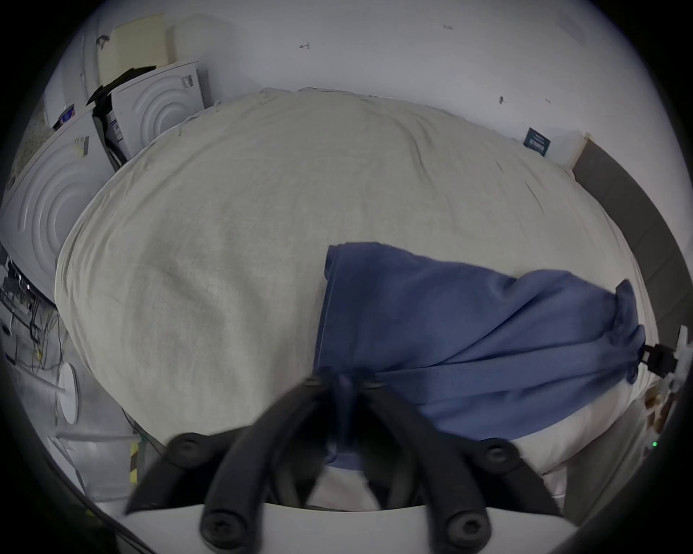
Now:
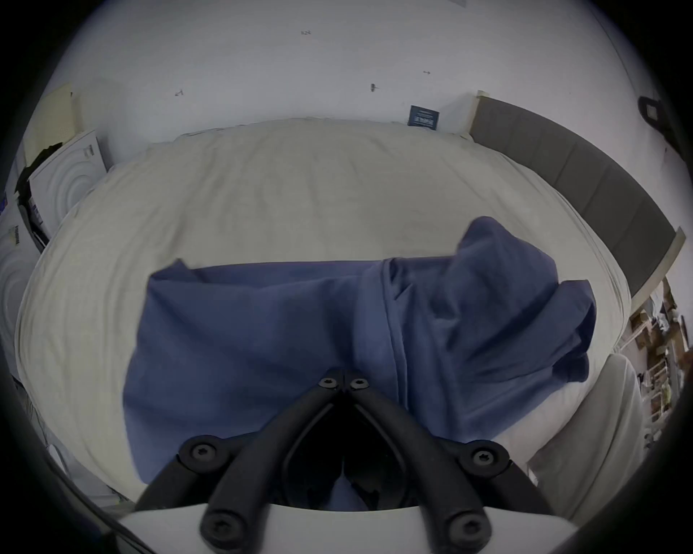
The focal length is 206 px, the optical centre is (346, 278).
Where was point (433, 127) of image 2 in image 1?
[543, 153]
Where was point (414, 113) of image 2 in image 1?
[531, 135]
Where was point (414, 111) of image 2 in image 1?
[531, 134]
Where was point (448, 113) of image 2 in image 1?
[557, 144]
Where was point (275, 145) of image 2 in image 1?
[459, 140]
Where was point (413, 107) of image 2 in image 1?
[530, 129]
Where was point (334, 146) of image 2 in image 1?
[507, 163]
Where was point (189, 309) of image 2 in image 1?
[524, 293]
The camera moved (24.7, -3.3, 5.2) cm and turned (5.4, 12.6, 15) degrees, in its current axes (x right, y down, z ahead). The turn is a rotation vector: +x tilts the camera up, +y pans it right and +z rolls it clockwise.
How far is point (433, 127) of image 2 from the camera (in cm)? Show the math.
Same point in image 1: (543, 153)
Lens distortion: too large to triangulate
Depth by eye ≈ 89.6 cm
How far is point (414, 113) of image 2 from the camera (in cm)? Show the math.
Same point in image 1: (531, 135)
Lens distortion: too large to triangulate
Depth by eye ≈ 83.6 cm
